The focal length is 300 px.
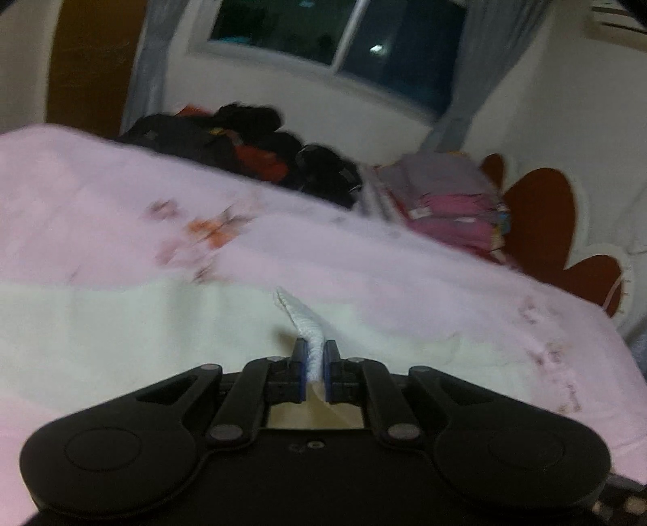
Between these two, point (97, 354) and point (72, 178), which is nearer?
point (97, 354)

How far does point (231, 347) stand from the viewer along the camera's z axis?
229mm

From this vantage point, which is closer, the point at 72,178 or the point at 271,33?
the point at 72,178

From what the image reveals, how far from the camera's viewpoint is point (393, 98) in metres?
1.585

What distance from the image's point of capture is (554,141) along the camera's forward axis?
3.882ft

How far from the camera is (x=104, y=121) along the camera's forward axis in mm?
1429

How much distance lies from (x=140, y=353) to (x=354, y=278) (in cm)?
24.7

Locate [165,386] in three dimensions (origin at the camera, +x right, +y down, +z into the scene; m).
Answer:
(-0.047, 0.034, 0.080)

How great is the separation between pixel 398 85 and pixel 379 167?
56.2 cm

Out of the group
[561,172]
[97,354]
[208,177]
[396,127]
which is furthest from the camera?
[396,127]

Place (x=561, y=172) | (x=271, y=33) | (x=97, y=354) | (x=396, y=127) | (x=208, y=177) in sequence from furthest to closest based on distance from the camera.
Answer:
1. (x=396, y=127)
2. (x=271, y=33)
3. (x=561, y=172)
4. (x=208, y=177)
5. (x=97, y=354)

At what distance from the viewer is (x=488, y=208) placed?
128.2cm

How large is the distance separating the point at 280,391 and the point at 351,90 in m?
1.858

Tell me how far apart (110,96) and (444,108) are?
2.171m

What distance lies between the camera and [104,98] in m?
1.331

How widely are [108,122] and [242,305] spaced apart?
202.4 cm

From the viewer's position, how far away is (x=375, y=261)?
40.0 centimetres

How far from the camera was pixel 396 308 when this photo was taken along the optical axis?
0.343 metres

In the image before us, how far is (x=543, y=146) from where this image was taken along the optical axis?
4.142ft

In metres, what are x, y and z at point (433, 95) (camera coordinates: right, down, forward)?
(0.745, -1.148, 1.579)

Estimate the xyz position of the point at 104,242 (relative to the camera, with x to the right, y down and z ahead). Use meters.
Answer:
(-0.218, -0.034, 0.253)

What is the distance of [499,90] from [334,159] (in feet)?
4.611
